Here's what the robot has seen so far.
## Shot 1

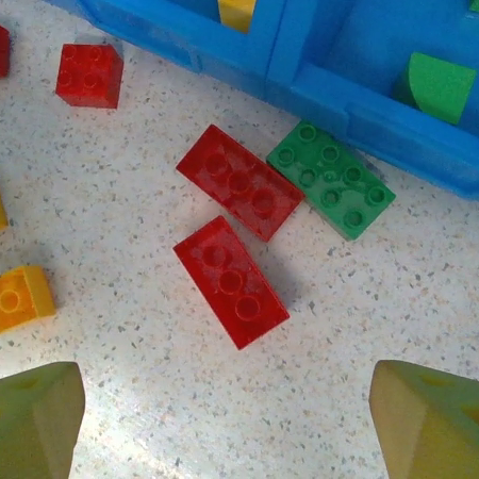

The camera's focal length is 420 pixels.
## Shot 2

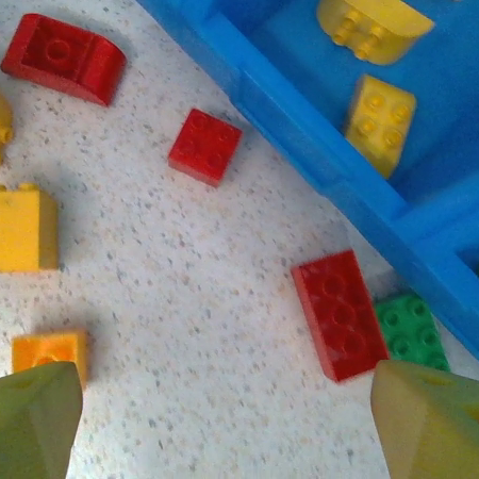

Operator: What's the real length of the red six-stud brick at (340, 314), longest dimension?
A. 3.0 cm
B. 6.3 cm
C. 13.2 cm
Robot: B
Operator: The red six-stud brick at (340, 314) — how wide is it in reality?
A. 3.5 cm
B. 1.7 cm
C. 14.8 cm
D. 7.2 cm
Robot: A
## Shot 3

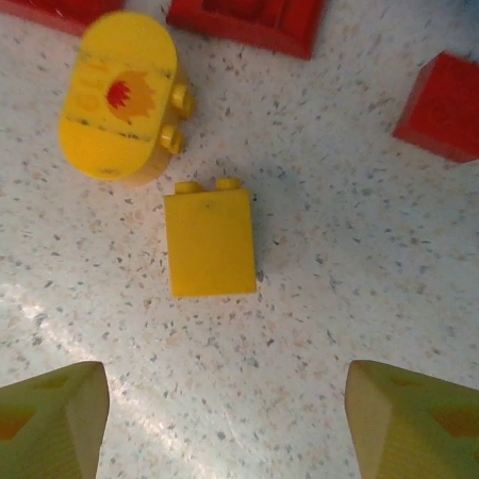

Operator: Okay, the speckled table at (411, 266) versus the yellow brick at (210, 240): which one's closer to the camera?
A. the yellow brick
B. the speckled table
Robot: A
